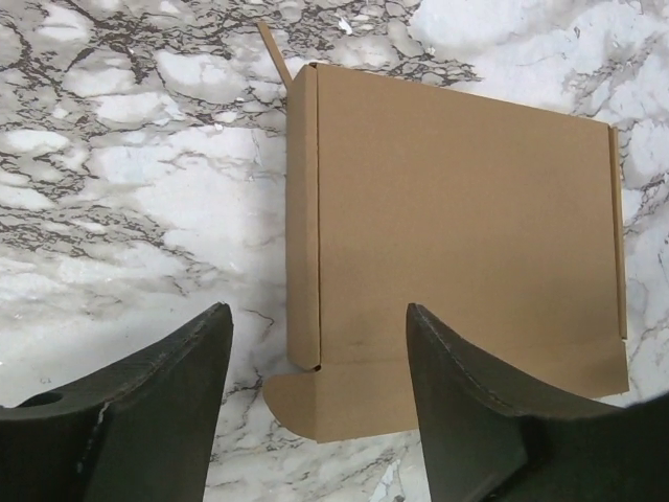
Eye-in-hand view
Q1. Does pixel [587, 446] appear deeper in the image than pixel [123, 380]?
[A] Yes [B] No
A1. [B] No

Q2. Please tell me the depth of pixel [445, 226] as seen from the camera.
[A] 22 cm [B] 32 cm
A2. [A] 22 cm

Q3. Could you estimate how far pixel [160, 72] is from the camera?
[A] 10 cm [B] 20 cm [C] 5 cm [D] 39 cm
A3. [B] 20 cm

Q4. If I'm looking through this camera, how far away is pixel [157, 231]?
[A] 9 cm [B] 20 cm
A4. [B] 20 cm

